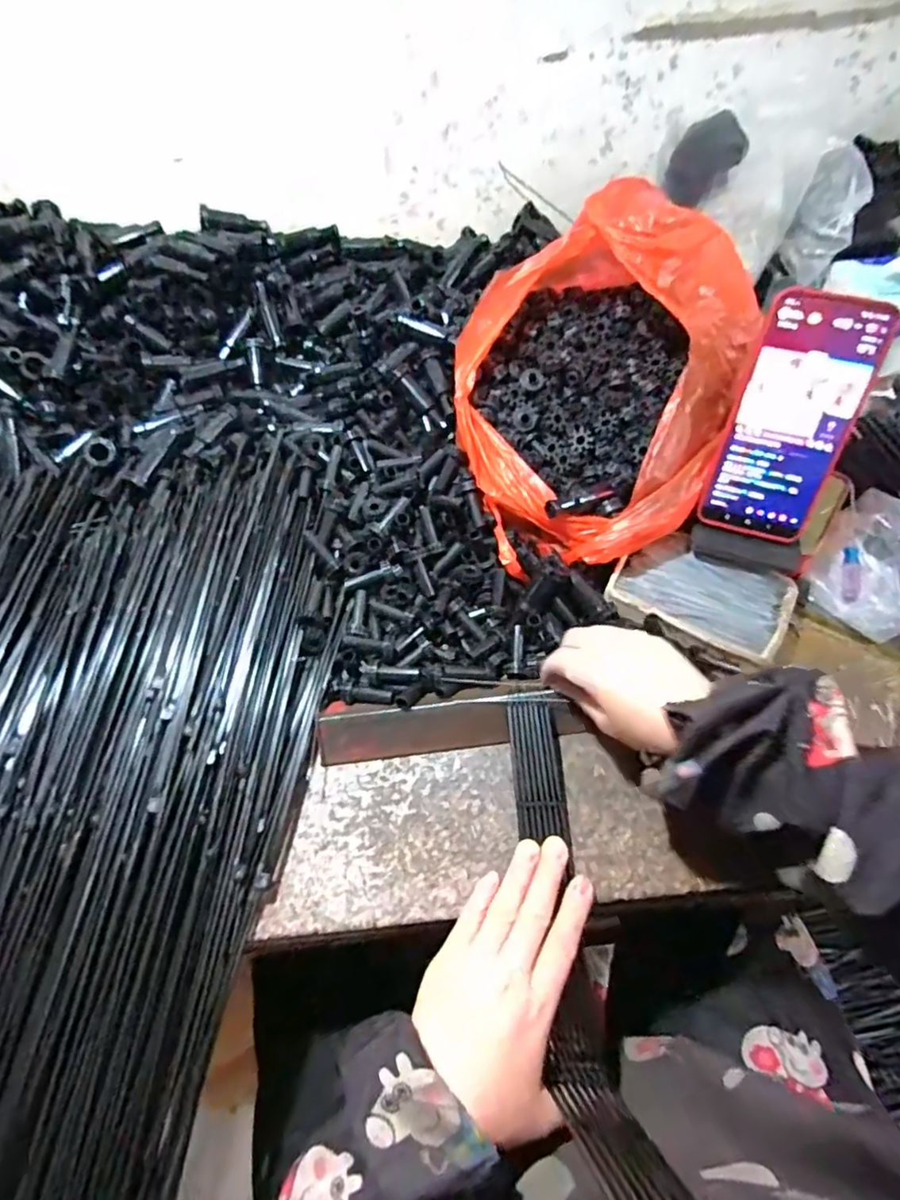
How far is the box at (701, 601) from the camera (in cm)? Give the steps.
Opposite edges: (620, 560), (787, 632)
Actual span: about 14.1 cm
Apparent span = sqrt((787 - 620)^2 + (632 - 560)^2) = 182 px
Focal length: about 600 px
Distance from the camera = focal length * actual span / apparent span = 600 * 14.1 / 182 = 46.5 cm
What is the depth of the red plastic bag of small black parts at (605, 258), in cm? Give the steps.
Opposite edges: (608, 182), (608, 563)
Actual span: about 30.2 cm
Apparent span = 563 - 182 = 381 px
Distance from the camera = focal length * actual span / apparent span = 600 * 30.2 / 381 = 47.6 cm
